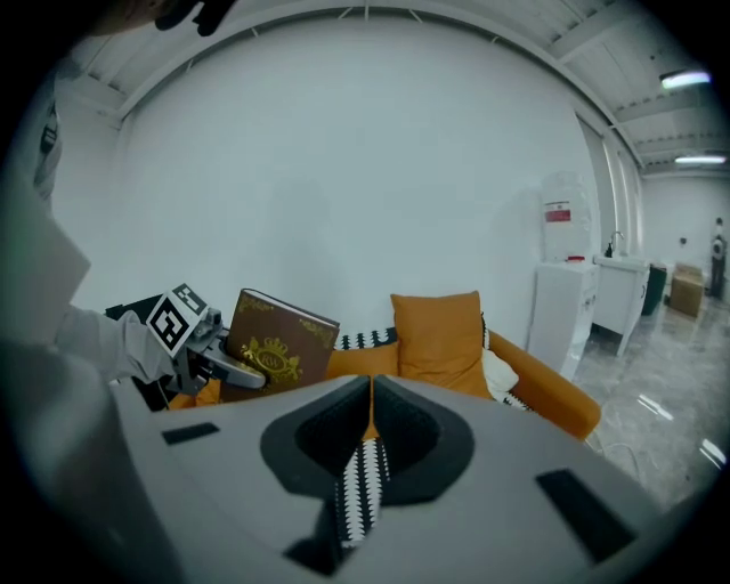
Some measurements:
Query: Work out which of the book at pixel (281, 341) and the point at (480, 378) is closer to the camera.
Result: the book at pixel (281, 341)
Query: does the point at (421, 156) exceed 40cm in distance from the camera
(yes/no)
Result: yes
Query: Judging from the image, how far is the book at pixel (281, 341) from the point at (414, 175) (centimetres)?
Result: ~75.8cm
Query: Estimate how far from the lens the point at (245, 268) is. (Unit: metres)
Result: ~0.665m
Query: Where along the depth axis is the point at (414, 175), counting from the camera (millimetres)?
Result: ~629mm
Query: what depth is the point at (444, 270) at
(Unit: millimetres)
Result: ~736mm
